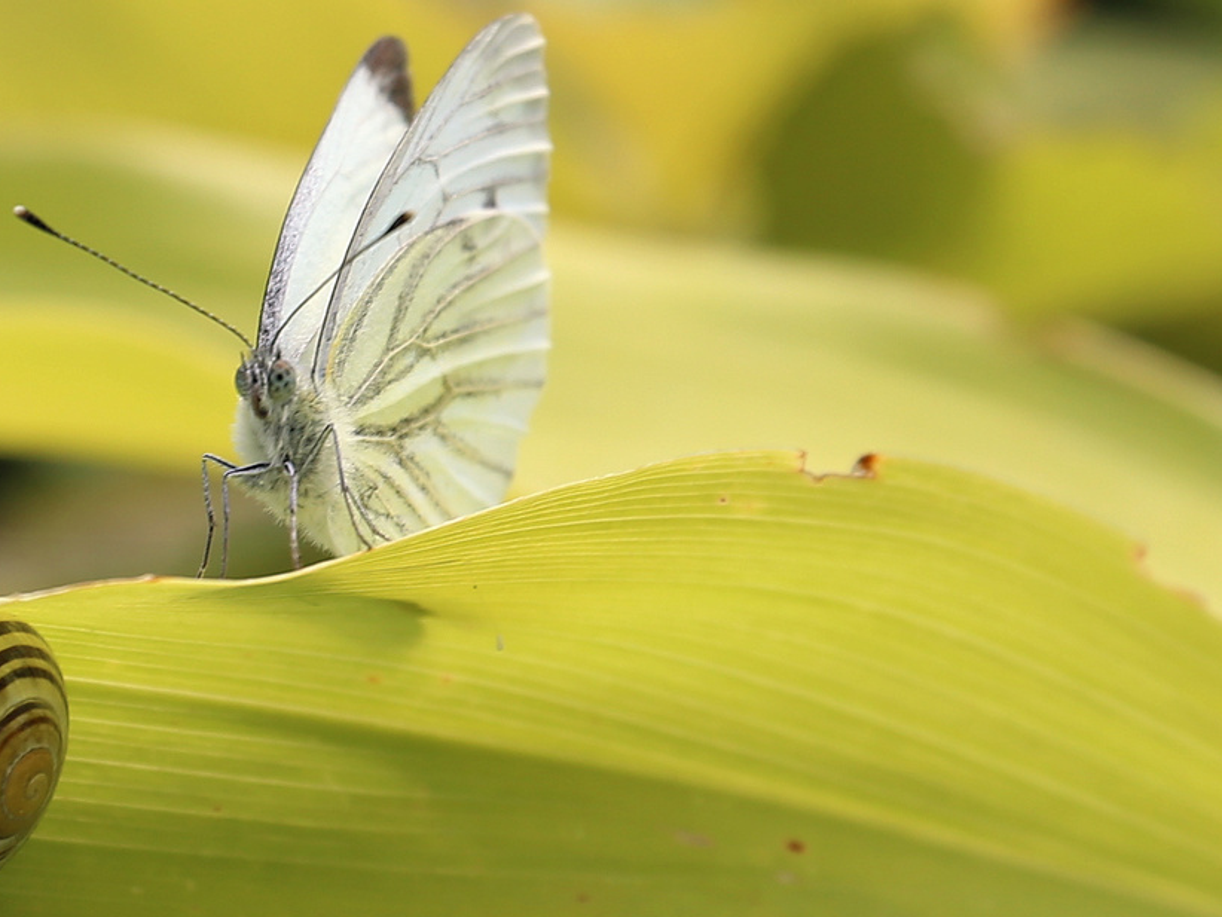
larger camera distance the spot at pixel 882,486 or the butterfly at 405,303:
the butterfly at 405,303
estimated 3D distance, the spot at pixel 802,198 to the butterfly at 405,303:
2 inches
closest between the spot at pixel 802,198 and the spot at pixel 476,271:
the spot at pixel 476,271
